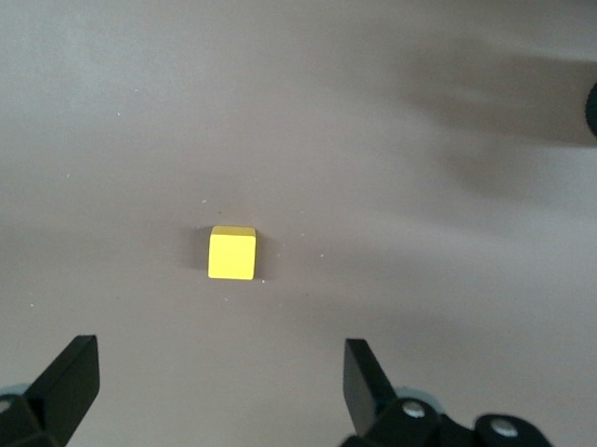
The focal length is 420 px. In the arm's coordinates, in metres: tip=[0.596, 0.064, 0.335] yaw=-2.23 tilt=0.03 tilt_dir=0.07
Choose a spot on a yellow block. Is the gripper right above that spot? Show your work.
Yellow block: at (232, 244)
Going straight down, the gripper lands at: (246, 219)
Gap right in the picture ≈ -0.015 m
Gap up in the picture ≈ -0.020 m
Picture right, in the arm's axes = (cos(yaw), sin(yaw)) = (cos(-2.23), sin(-2.23)) = (-0.612, -0.790)
Picture up, in the arm's axes = (-sin(yaw), cos(yaw)) = (0.790, -0.612)
Move = gap right × picture right + gap up × picture up = -0.015 × (-0.612, -0.790) + (-0.020) × (0.790, -0.612) = (-0.007, 0.024) m
New position = tip + move = (0.596, 0.064) + (-0.007, 0.024) = (0.589, 0.088) m
Distance to move = √((-0.007)² + 0.024²) = 0.025 m
Lined up (within 0.02 m)? 0.025 ≥ 0.02, so no
